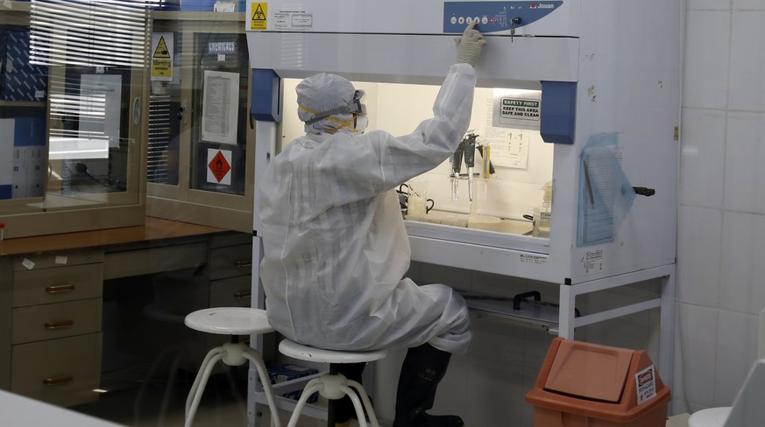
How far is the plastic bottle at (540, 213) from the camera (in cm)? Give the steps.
Edges: (546, 182), (543, 237)
Real size ≈ 16.9 cm
Size in pixels = sqrt((546 - 543)^2 + (237 - 182)^2) = 55 px
Focal length ≈ 960 px
Depth = focal length * real size / size in pixels = 960 * 16.9 / 55 = 295.0 cm
